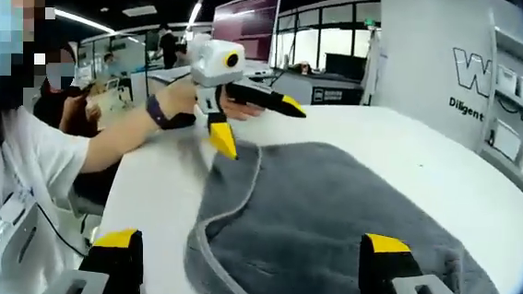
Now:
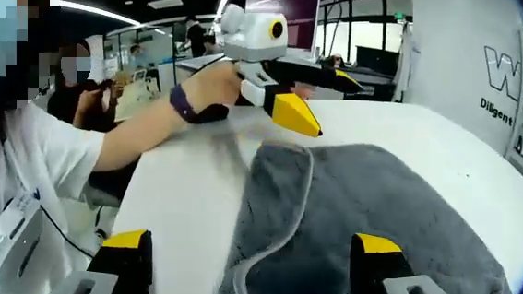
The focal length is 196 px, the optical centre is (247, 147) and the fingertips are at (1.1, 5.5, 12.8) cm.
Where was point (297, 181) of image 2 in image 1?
[247, 173]
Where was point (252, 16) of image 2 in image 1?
[210, 47]
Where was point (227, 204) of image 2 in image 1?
[191, 201]
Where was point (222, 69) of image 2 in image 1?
[188, 86]
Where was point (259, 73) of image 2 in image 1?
[209, 99]
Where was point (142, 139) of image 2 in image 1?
[123, 142]
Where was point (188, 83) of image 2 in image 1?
[161, 94]
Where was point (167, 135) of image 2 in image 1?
[143, 139]
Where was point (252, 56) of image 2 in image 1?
[208, 82]
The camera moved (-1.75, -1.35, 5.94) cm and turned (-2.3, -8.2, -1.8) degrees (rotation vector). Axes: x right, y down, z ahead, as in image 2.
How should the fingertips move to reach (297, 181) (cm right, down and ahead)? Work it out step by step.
Match in image 1: (247, 173)
Lens distortion: too large to triangulate
Depth ≈ 23.0 cm
Right of the camera ≈ 6.1 cm
Down from the camera ≈ 4.1 cm
From the fingertips = (right, down, depth) - fingertips = (6.1, 4.1, 23.0) - (1.1, 5.5, 12.8) = (5.0, -1.4, 10.2) cm
Between the fingers? no
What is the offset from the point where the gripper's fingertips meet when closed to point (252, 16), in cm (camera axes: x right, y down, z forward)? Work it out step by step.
Match in image 1: (210, 47)
Lens distortion: too large to triangulate
Depth ≈ 18.8 cm
Right of the camera ≈ 0.6 cm
Down from the camera ≈ -15.2 cm
From the fingertips = (right, down, depth) - fingertips = (0.6, -15.2, 18.8) - (1.1, 5.5, 12.8) = (-0.5, -20.7, 6.0) cm
Between the fingers? no
